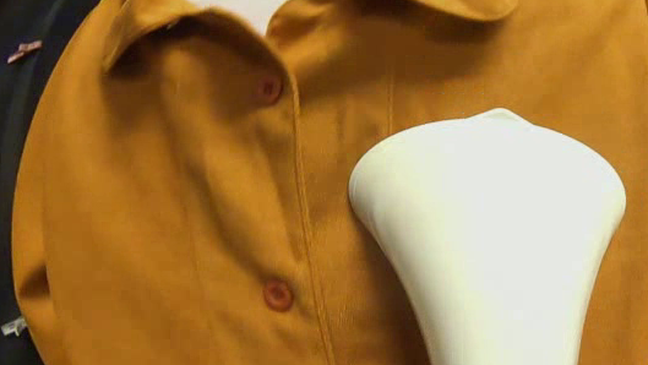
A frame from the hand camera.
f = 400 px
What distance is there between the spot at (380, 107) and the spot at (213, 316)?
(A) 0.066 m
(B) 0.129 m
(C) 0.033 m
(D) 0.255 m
(B) 0.129 m
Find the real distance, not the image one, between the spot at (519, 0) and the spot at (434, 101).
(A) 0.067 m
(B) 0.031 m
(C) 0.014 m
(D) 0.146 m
(A) 0.067 m
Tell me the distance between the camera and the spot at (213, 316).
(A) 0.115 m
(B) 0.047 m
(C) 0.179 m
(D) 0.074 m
(C) 0.179 m
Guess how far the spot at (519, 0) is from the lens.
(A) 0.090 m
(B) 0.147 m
(B) 0.147 m
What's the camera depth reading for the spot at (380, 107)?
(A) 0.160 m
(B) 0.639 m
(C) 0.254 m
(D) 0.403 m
(A) 0.160 m
